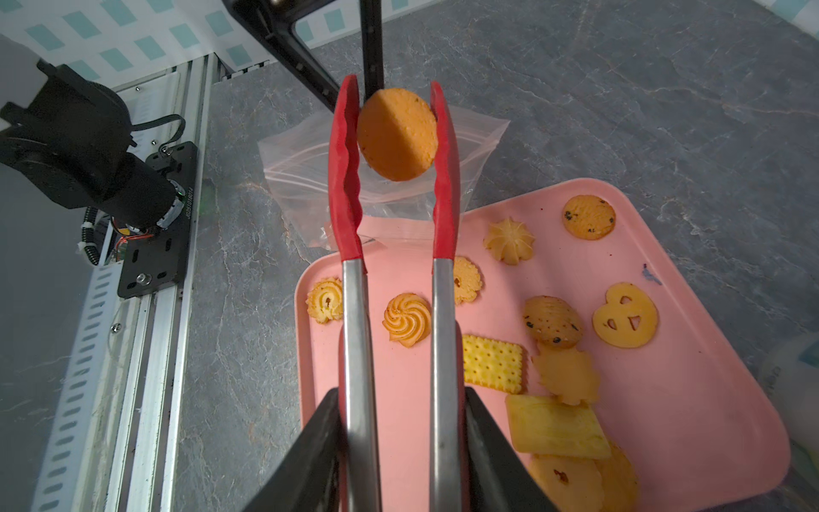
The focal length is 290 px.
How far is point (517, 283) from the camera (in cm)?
24.7
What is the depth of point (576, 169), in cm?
28.6
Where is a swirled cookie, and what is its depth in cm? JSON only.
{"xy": [408, 318], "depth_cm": 23.7}
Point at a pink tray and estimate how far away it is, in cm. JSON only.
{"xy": [683, 408], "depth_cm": 19.3}
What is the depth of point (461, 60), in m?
0.38
